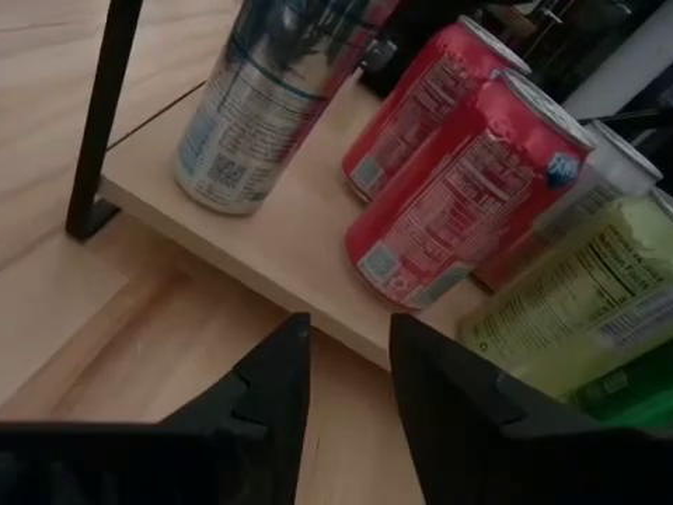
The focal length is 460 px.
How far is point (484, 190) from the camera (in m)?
0.202
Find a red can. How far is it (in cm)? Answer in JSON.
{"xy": [497, 166], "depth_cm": 19.4}
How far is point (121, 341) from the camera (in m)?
0.209
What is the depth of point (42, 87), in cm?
29.6
